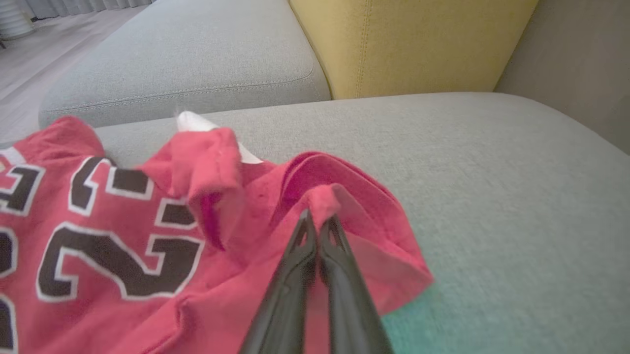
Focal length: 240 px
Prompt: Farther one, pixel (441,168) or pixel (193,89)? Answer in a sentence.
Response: Pixel (193,89) is further away.

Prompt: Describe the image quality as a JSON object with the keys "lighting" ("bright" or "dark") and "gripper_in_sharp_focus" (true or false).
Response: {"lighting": "bright", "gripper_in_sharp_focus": false}

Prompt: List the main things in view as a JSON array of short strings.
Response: ["red garment with black and white lettering", "gray upholstered seat", "yellow cushion or panel", "gripper jaws", "floor"]

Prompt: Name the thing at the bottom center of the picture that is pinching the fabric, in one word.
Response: gripper

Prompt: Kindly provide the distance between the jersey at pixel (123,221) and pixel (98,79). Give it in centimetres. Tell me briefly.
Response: About 48.3 centimeters apart.

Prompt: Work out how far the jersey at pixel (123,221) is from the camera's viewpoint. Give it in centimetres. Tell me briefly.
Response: Looks like 11.9 centimeters.

